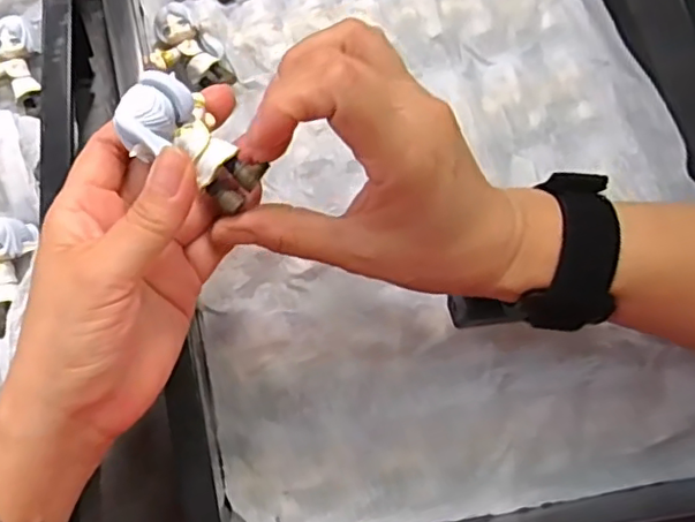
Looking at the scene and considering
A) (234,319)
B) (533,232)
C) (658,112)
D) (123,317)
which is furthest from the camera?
(658,112)

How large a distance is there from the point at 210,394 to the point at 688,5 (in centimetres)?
32.9

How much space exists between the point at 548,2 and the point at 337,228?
279 mm

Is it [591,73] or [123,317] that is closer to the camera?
[123,317]

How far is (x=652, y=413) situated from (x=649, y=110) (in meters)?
0.17

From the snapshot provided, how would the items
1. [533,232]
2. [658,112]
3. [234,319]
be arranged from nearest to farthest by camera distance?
[533,232] → [234,319] → [658,112]

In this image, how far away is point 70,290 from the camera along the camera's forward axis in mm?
214

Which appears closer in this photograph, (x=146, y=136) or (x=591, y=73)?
(x=146, y=136)

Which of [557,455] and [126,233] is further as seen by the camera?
[557,455]

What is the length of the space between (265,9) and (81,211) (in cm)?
23.9

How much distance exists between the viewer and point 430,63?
1.467ft

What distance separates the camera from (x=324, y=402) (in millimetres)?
369

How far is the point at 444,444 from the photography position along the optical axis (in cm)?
37.7

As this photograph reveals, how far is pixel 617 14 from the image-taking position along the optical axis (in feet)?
1.46

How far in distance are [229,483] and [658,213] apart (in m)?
0.24

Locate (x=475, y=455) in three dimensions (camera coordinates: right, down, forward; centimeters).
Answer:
(6.3, 10.4, 37.9)

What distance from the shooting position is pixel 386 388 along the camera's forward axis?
1.234ft

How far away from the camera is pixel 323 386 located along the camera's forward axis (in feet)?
1.21

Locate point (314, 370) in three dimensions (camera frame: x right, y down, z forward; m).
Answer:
(-0.021, 0.060, 0.370)

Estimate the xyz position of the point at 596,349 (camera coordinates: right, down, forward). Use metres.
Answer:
(0.127, 0.048, 0.400)

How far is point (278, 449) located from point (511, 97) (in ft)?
0.84

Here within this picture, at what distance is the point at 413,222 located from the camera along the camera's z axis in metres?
0.26

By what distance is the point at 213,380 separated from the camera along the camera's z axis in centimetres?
36.5
